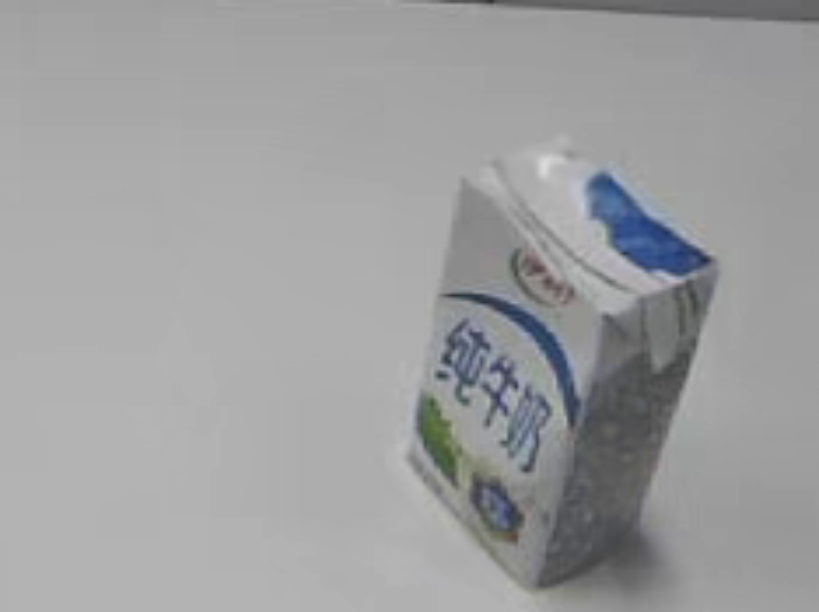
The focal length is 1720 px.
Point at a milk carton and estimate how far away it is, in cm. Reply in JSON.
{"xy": [575, 299], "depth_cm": 41.0}
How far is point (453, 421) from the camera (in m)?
0.469
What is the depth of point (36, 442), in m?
0.494
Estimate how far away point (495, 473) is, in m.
0.461
